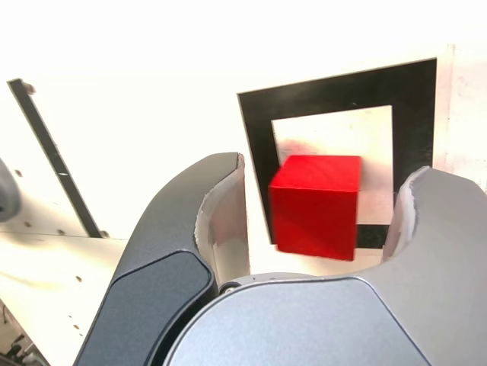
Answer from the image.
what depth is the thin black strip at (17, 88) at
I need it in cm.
about 23.1 cm
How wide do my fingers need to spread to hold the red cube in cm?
about 4.1 cm
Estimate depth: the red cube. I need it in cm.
about 13.7 cm
